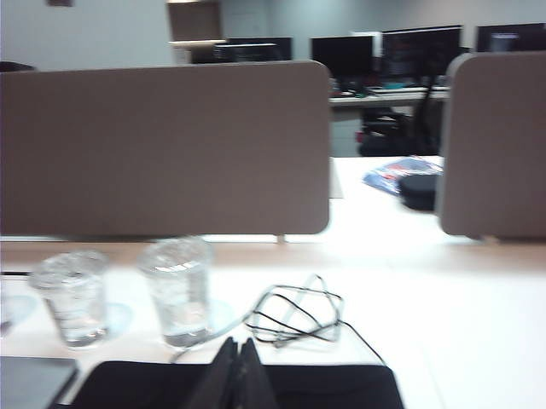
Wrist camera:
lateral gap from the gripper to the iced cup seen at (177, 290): 12 cm left
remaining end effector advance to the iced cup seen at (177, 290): 28 cm
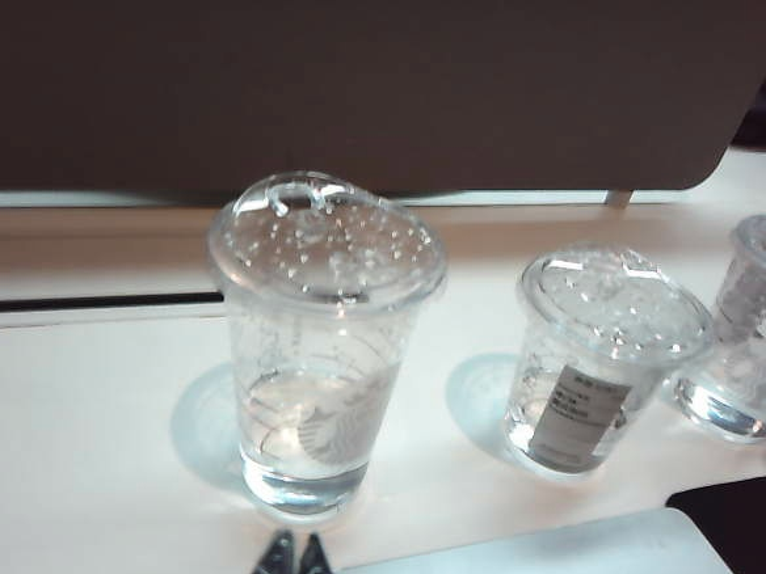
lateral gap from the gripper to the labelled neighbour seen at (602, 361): 12 cm right
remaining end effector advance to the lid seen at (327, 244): 15 cm
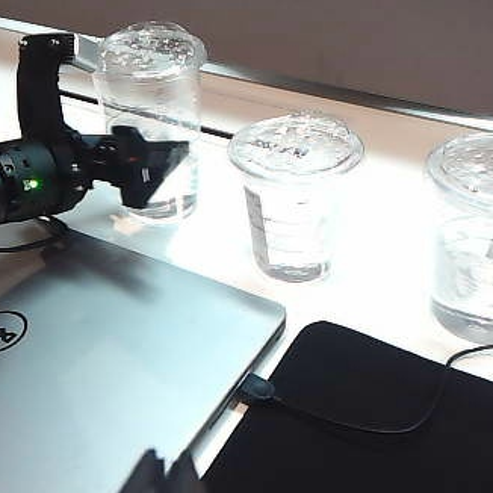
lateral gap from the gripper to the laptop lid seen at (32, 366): 12 cm left
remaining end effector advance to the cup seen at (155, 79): 40 cm
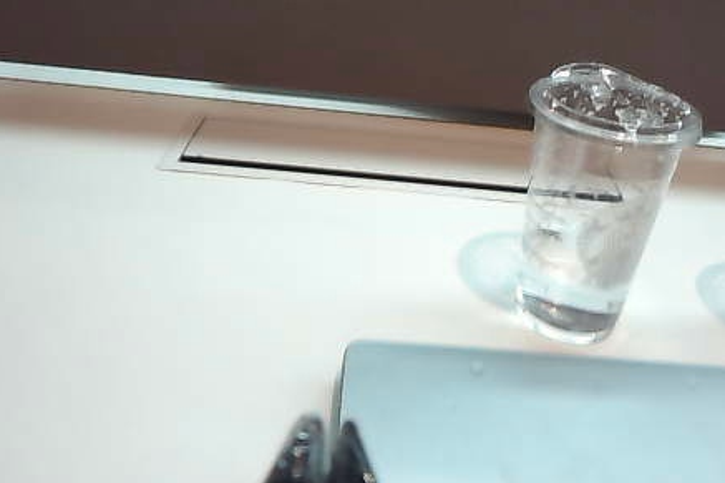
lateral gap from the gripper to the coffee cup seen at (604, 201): 12 cm right
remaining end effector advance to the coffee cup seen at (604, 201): 28 cm
